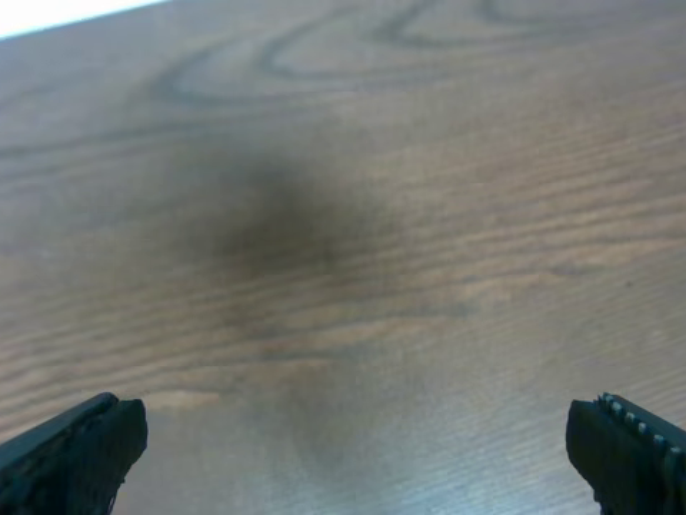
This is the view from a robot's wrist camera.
Which is more close to camera, pixel (433, 50) or pixel (150, 485)?
pixel (150, 485)
Which is more close to camera, pixel (383, 60) or pixel (165, 275)?
pixel (165, 275)
Which is more close to camera, pixel (450, 381) or pixel (67, 90)?
pixel (450, 381)
How far from the camera would you say pixel (116, 226) is, in cm? No need to be exact. Just the number.
34
